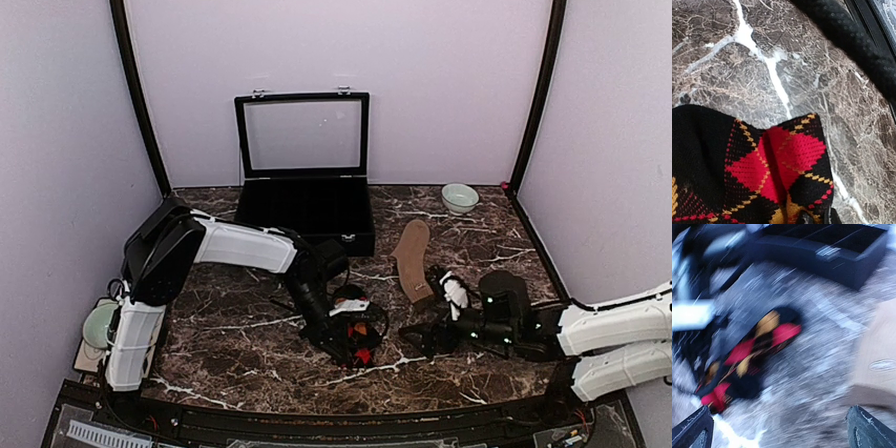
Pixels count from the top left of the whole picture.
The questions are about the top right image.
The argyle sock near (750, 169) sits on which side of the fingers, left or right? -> It's left for the argyle sock near (750, 169).
